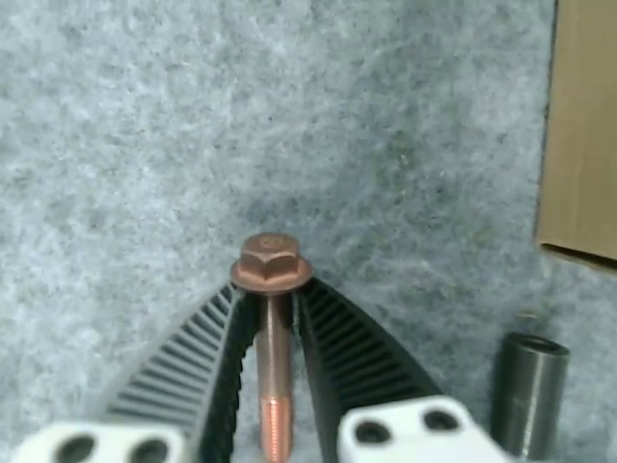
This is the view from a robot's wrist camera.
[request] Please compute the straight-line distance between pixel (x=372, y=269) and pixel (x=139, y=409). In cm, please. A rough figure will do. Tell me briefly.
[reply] Between pixel (x=372, y=269) and pixel (x=139, y=409), the distance is 8 centimeters.
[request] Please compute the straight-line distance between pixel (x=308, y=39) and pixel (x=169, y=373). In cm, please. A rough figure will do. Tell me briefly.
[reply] Between pixel (x=308, y=39) and pixel (x=169, y=373), the distance is 10 centimeters.
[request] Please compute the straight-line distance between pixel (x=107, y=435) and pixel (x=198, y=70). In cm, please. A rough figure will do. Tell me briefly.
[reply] Between pixel (x=107, y=435) and pixel (x=198, y=70), the distance is 10 centimeters.
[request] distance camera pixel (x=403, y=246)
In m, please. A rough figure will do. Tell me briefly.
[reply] The camera is separated from pixel (x=403, y=246) by 0.14 meters.
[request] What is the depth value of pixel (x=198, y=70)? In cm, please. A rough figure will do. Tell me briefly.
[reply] In this image, the depth of pixel (x=198, y=70) is roughly 13 centimeters.
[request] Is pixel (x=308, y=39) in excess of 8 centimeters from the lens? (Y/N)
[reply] Y.
